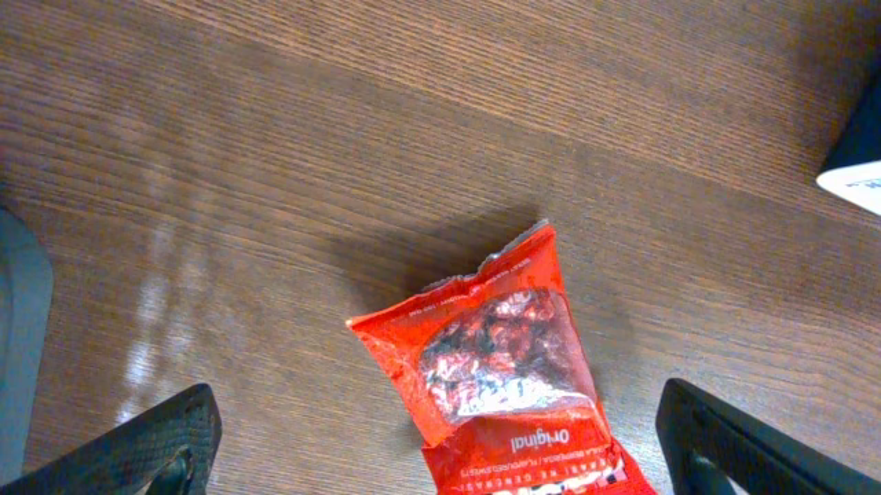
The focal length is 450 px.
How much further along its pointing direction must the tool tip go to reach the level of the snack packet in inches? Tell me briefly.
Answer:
Roughly 4.0 inches ahead of the tips.
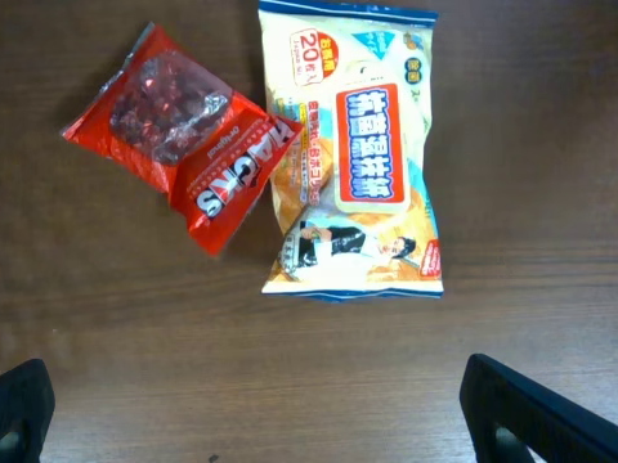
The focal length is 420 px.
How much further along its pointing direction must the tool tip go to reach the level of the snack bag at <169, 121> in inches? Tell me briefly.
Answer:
Roughly 9.2 inches ahead of the tips.
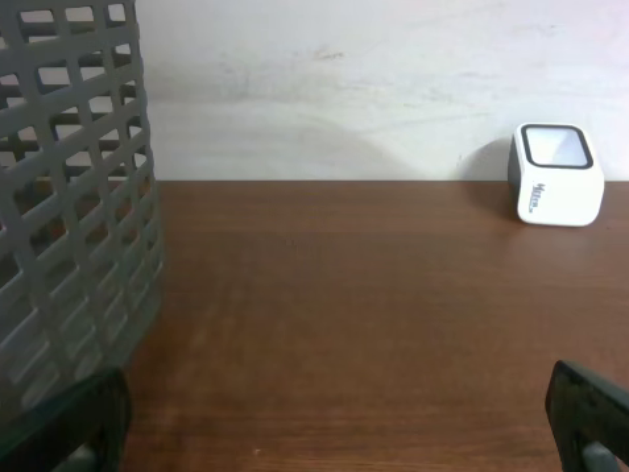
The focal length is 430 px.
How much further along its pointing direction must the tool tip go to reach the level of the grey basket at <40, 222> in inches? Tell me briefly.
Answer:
Roughly 4.5 inches ahead of the tips.
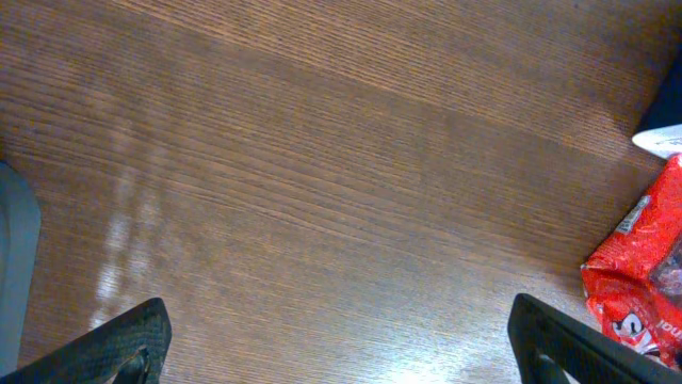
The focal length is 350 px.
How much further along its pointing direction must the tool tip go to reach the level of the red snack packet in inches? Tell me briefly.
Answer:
Roughly 4.8 inches ahead of the tips.
